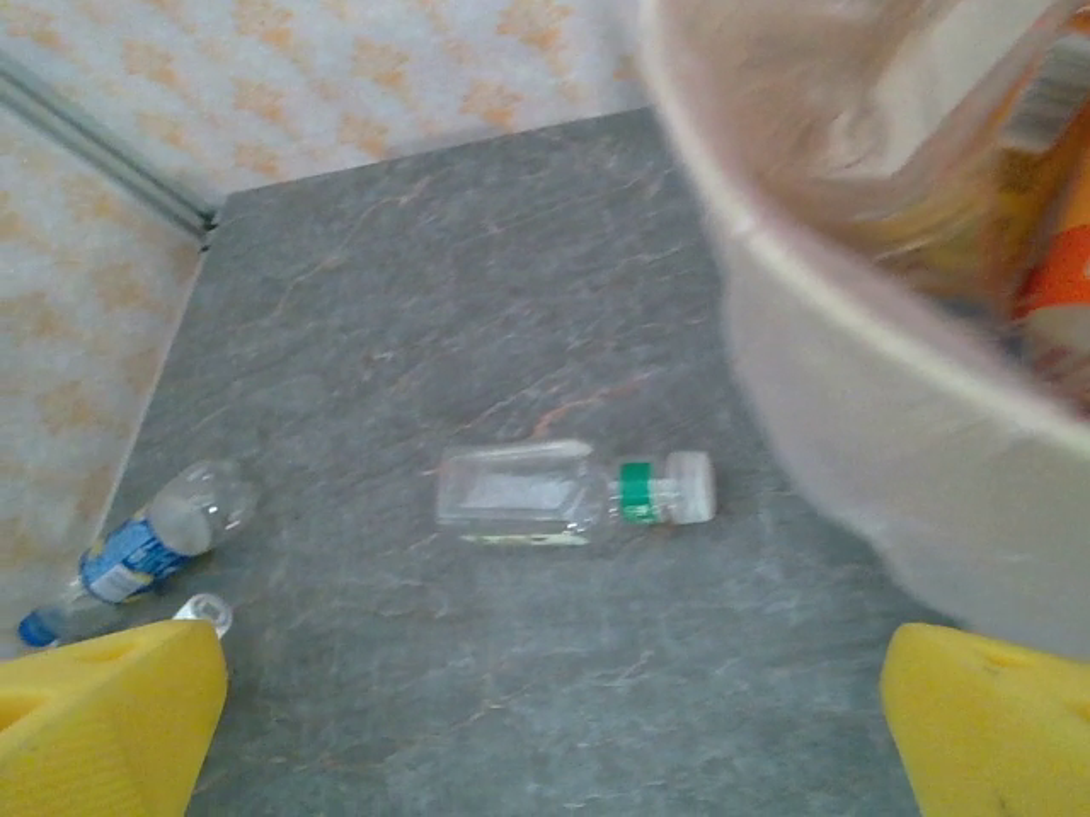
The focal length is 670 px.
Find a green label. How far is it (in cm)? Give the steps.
Pixel: (637, 506)
Edges: (641, 462), (641, 523)
Span in pixels = 523 - 462 = 61 px
Physical span ~ 3.4 cm
Depth = focal length * physical span / span in pixels = 670 * 3.4 / 61 = 37.3 cm
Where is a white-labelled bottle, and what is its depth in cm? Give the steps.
Pixel: (547, 492)
Edges: (438, 491), (714, 491)
Span in pixels = 714 - 438 = 276 px
Physical span ~ 16.5 cm
Depth = focal length * physical span / span in pixels = 670 * 16.5 / 276 = 40.1 cm
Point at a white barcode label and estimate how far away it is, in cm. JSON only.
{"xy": [1058, 92], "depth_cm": 20.8}
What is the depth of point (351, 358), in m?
0.571
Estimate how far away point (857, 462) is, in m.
0.112
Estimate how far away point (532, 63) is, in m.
0.521
